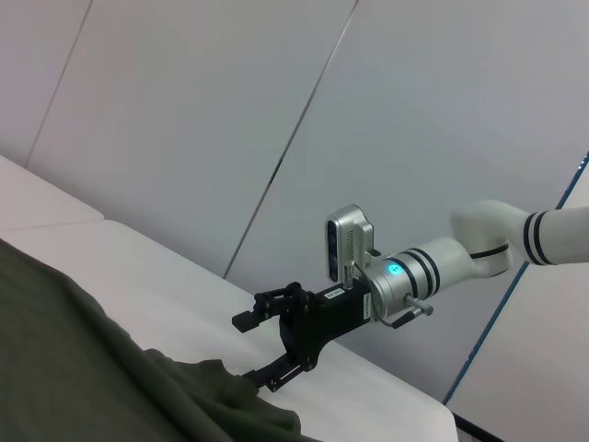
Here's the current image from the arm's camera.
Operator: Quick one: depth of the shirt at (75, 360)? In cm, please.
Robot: about 46.2 cm
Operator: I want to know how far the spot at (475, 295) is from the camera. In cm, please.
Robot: about 80.3 cm
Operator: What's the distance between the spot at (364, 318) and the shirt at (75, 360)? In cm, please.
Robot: about 26.8 cm
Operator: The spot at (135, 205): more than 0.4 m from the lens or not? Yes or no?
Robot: yes
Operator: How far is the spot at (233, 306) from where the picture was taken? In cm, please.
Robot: about 75.5 cm
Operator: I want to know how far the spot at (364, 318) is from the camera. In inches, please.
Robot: about 21.9 in
